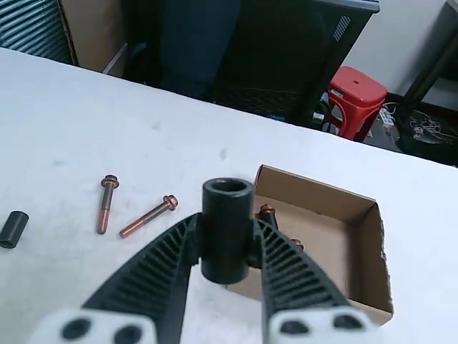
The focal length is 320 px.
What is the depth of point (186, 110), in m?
0.531
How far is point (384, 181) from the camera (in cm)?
51.2
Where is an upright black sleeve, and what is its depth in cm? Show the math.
Position in the image: (227, 208)
Endpoints: (226, 284), (228, 178)
Size in pixels = √((228 − 226)² + (284 − 178)²) = 106 px
True size ≈ 4.4 cm
Distance = focal length × true size ÷ size in pixels = 320 × 4.4 ÷ 106 = 13.3 cm
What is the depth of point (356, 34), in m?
0.602
